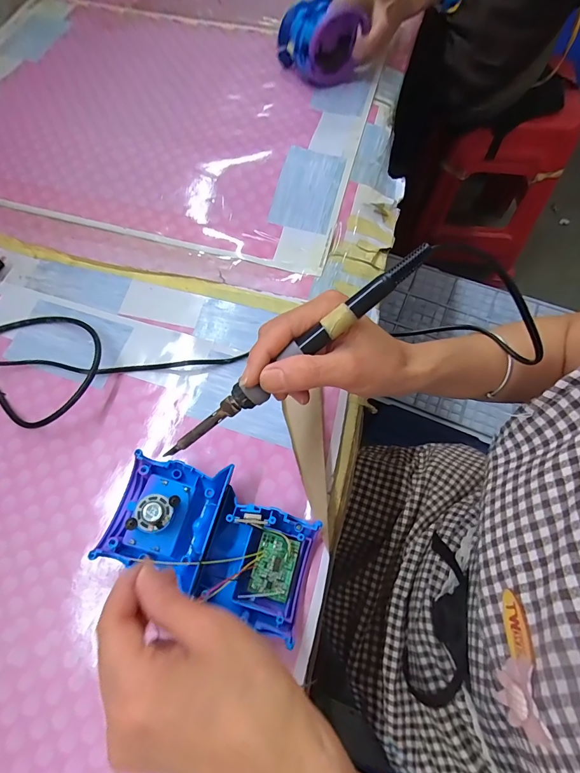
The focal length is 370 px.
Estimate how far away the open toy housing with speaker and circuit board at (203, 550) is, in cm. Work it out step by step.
Opposite edges: (122, 494), (305, 578)
Actual size across the view ≈ 15.1 cm
Apparent size = √((305 − 122)² + (578 − 494)²) = 201 px
Depth = focal length × actual size / apparent size = 370 × 15.1 / 201 = 27.8 cm
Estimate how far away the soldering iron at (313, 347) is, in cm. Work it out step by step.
Opposite edges: (164, 456), (431, 250)
Actual size across the view ≈ 21.1 cm
Apparent size = √((431 − 164)² + (456 − 250)²) = 337 px
Depth = focal length × actual size / apparent size = 370 × 21.1 / 337 = 23.2 cm
